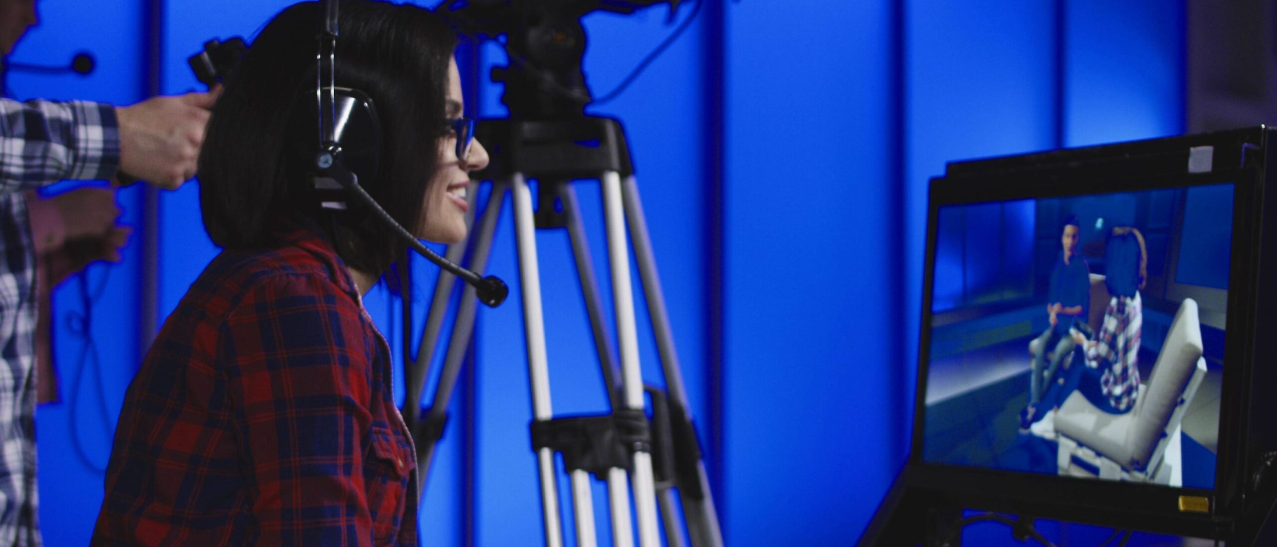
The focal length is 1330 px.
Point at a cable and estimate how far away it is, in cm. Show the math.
Location: (87, 361)
Edges: (85, 465), (90, 267)
Apparent size = sqrt((90 - 85)^2 + (465 - 267)^2) = 198 px
Real size ≈ 28.6 cm
Depth = focal length * real size / apparent size = 1330 * 28.6 / 198 = 192.1 cm
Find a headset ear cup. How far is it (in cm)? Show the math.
Location: (358, 134)
Edges: (350, 88), (368, 189)
Apparent size = sqrt((368 - 350)^2 + (189 - 88)^2) = 103 px
Real size ≈ 9.2 cm
Depth = focal length * real size / apparent size = 1330 * 9.2 / 103 = 118.8 cm
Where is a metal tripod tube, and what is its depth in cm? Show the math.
Location: (457, 329)
Edges: (422, 490), (496, 184)
Apparent size = sqrt((496 - 422)^2 + (490 - 184)^2) = 315 px
Real size ≈ 40.6 cm
Depth = focal length * real size / apparent size = 1330 * 40.6 / 315 = 171.4 cm
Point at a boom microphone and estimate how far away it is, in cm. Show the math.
Location: (74, 65)
Edges: (8, 69), (96, 63)
Apparent size = sqrt((96 - 8)^2 + (69 - 63)^2) = 88 px
Real size ≈ 11.3 cm
Depth = focal length * real size / apparent size = 1330 * 11.3 / 88 = 170.8 cm
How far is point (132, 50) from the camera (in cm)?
194.7
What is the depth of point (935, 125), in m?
2.604
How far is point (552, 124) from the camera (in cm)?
164.8
